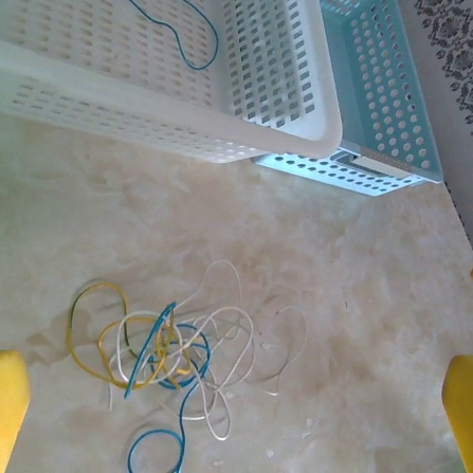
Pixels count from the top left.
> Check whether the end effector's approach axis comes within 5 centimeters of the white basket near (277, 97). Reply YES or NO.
YES
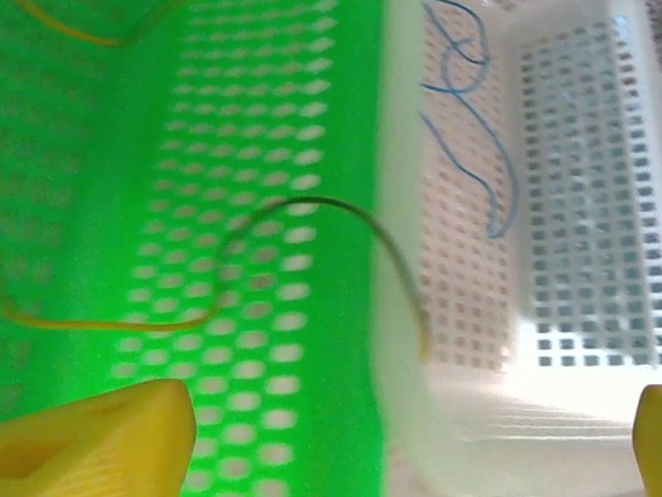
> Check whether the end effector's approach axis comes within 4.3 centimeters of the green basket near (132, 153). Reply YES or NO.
NO
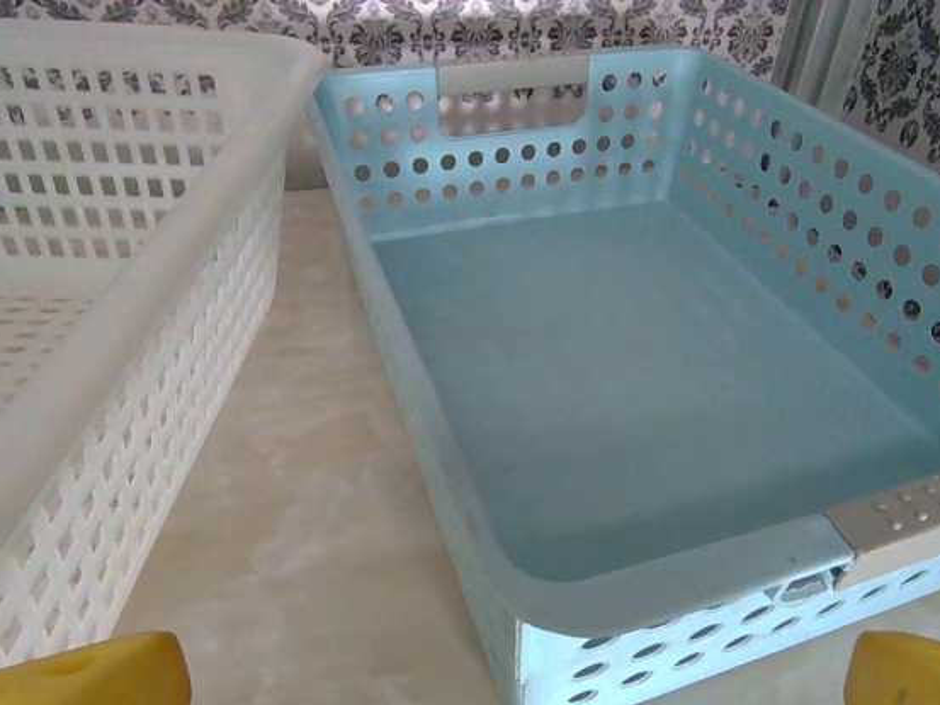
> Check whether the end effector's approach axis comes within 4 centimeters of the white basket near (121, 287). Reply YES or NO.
NO
